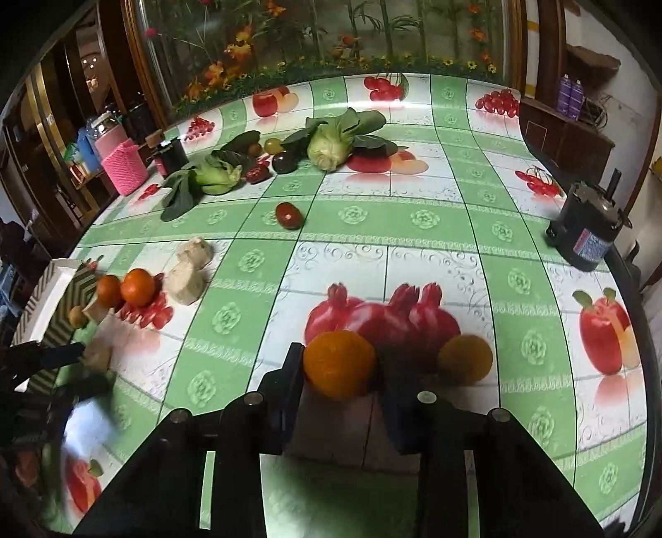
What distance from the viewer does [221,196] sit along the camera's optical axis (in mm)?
254

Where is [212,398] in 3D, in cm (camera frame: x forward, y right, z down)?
(12.2, -7.2, 6.5)

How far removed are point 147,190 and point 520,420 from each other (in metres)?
0.551

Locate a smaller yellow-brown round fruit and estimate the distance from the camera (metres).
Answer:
(466, 358), 0.101 metres

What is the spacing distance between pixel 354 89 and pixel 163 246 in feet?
1.176

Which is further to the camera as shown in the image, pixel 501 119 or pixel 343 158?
pixel 501 119

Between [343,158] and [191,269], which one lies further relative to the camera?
[343,158]

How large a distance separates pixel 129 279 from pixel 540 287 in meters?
0.312

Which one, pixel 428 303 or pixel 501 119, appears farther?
pixel 501 119

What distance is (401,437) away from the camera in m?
0.062

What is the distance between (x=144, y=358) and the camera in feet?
0.463

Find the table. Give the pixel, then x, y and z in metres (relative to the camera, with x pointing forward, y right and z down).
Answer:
(414, 215), at (0.192, 0.061, -0.055)

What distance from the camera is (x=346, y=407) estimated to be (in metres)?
0.115

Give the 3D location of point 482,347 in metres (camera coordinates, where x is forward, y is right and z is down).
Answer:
(0.101, 0.066, 0.029)

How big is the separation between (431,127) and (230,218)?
31.1 centimetres

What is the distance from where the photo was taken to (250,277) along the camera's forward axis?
17.3 centimetres

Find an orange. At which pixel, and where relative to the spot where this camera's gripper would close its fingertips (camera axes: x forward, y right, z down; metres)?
[339,363], offset (-0.033, 0.000, -0.006)

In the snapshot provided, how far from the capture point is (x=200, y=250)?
178 millimetres

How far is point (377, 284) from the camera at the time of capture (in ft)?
0.515

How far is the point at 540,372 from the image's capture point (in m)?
0.105
